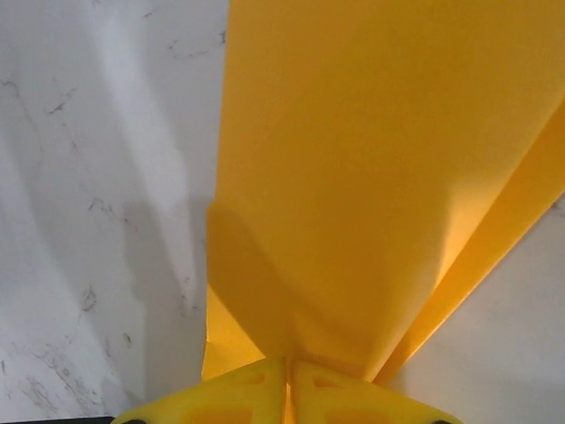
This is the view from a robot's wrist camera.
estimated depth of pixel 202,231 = 10.9 cm
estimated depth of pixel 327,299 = 8.3 cm
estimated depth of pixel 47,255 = 17.1 cm
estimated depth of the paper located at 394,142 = 7.1 cm
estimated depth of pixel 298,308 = 8.7 cm
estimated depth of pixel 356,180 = 7.6 cm
